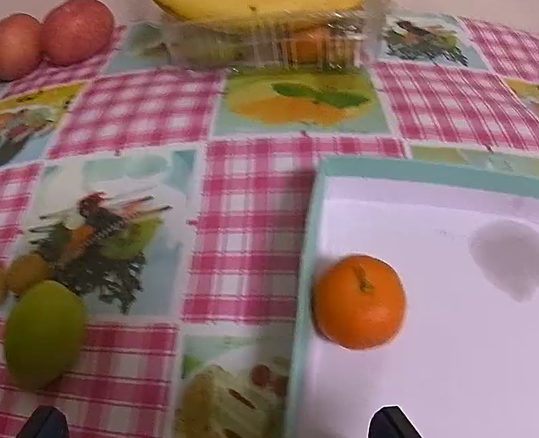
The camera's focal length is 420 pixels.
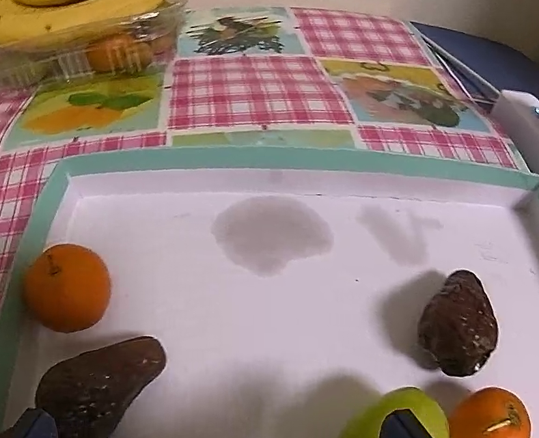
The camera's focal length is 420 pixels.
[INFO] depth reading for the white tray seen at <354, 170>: 0.228 metres
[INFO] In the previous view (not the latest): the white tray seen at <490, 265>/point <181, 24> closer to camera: the white tray seen at <490, 265>
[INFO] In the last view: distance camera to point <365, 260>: 0.207 metres
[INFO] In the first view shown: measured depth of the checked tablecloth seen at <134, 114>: 0.297 metres
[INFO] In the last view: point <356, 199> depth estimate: 0.234 metres
